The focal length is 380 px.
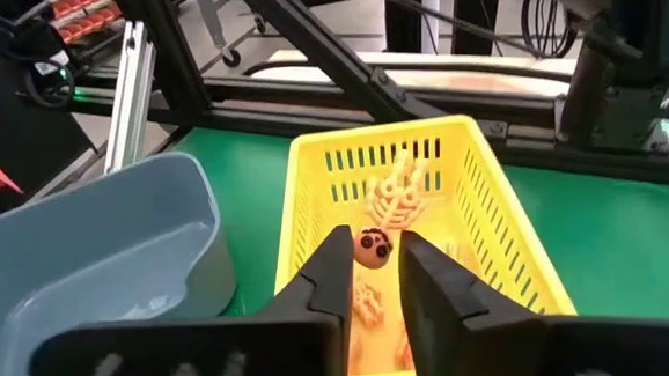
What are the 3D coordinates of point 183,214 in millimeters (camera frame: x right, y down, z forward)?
(-104, 18, 260)

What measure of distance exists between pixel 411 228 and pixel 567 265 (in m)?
0.092

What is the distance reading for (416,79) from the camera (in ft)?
1.192

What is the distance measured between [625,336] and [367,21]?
2.632 metres

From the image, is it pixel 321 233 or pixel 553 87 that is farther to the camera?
pixel 553 87

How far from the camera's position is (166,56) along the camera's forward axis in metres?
0.326

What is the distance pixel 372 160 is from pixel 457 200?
0.203 ft

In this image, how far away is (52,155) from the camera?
1673 mm

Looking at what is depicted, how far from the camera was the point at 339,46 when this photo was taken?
26.9cm

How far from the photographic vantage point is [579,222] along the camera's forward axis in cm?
22.9

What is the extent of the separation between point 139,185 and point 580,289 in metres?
0.269

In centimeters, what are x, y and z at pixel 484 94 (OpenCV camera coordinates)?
(12.6, -7.9, 31.0)

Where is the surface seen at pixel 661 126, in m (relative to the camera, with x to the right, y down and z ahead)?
(0.218, -0.041, 0.242)

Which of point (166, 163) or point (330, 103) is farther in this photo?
point (330, 103)

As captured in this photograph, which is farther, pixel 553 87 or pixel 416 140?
pixel 553 87

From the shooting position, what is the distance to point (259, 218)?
27.6 cm

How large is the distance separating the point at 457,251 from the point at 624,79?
0.465 feet

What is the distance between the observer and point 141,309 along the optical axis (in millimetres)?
230

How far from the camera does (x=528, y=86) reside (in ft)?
1.086

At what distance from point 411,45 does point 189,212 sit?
114.7cm

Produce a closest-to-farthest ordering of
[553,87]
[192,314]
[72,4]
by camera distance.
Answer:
[192,314] → [553,87] → [72,4]

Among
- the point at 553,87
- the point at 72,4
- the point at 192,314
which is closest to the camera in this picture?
the point at 192,314

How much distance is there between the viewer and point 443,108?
314mm
